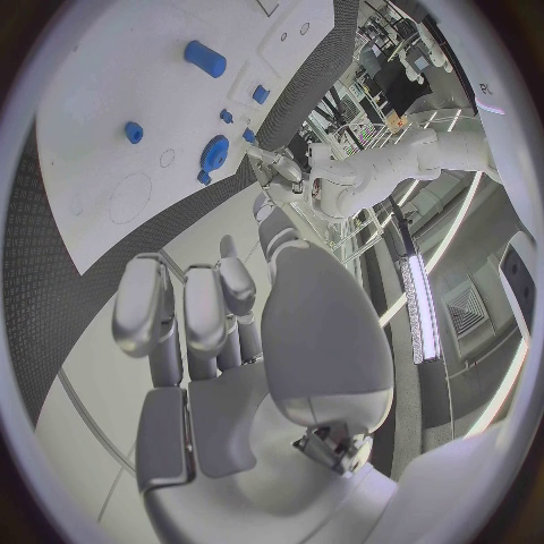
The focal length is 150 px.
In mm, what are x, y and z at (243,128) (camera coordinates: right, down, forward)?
(-49, -237, 261)

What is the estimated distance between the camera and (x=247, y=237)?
1272 millimetres

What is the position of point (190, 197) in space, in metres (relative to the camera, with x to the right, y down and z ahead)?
(-0.165, -0.130, 0.295)

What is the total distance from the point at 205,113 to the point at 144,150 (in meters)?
0.092

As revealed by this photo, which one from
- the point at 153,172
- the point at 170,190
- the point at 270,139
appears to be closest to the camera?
the point at 153,172

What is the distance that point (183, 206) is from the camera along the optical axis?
0.950ft

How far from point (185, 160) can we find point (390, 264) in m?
3.318

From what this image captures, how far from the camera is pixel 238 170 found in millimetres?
423

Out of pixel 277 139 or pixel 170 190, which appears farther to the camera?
pixel 277 139

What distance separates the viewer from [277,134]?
1.461 ft

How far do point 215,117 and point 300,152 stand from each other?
1776mm

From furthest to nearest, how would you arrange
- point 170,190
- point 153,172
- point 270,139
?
point 270,139 > point 170,190 > point 153,172

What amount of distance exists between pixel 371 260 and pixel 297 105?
10.482 feet

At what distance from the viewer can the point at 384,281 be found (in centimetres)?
240.4

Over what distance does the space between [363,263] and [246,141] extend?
317.7cm

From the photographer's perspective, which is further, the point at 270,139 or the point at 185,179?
the point at 270,139

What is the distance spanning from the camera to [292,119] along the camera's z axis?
1.451ft

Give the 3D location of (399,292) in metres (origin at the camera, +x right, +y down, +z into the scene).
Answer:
(2.233, 0.282, 2.006)

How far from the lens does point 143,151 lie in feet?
0.374

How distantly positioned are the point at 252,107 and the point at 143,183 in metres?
0.212

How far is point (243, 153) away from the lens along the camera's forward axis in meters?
0.352

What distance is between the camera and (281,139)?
0.529m
